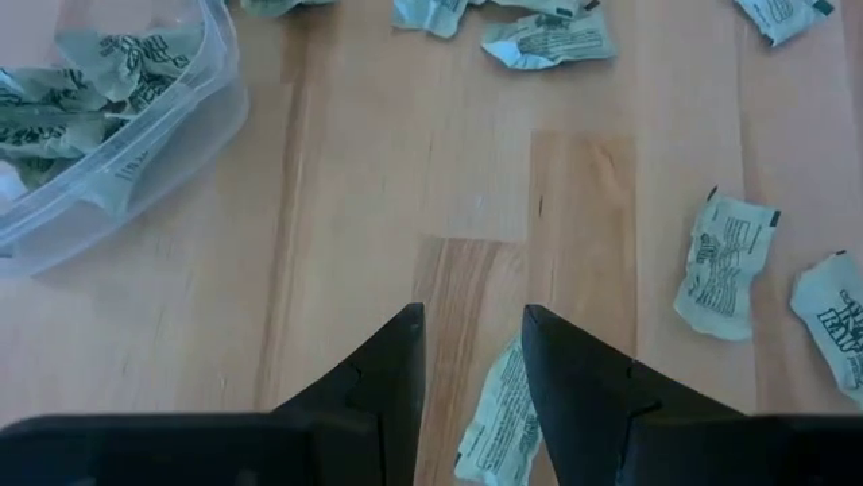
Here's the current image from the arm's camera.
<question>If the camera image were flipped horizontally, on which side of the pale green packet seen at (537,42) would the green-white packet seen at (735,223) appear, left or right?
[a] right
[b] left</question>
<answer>b</answer>
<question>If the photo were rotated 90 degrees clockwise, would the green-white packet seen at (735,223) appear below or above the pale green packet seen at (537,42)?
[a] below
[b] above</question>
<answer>a</answer>
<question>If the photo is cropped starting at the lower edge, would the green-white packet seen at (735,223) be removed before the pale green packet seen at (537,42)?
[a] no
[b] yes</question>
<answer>b</answer>
